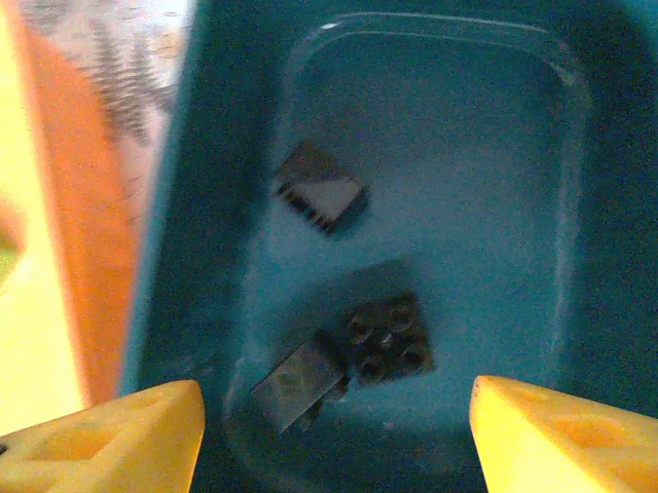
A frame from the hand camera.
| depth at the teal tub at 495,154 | 17.6 cm. |
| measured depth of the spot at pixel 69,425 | 7.0 cm. |
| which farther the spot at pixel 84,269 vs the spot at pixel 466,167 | The spot at pixel 466,167. |
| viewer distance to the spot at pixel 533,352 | 16.8 cm. |
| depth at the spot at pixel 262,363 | 18.0 cm. |
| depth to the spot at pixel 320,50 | 18.6 cm. |
